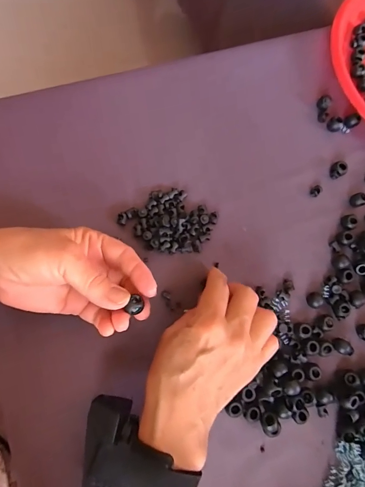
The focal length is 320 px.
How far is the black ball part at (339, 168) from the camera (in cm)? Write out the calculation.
Opposite edges: (337, 161), (337, 179)
Physical size ≈ 1.9 cm
Size in the image = 179 - 161 = 18 px
Distance = focal length × physical size / size in the image = 320 × 1.9 / 18 = 33.8 cm
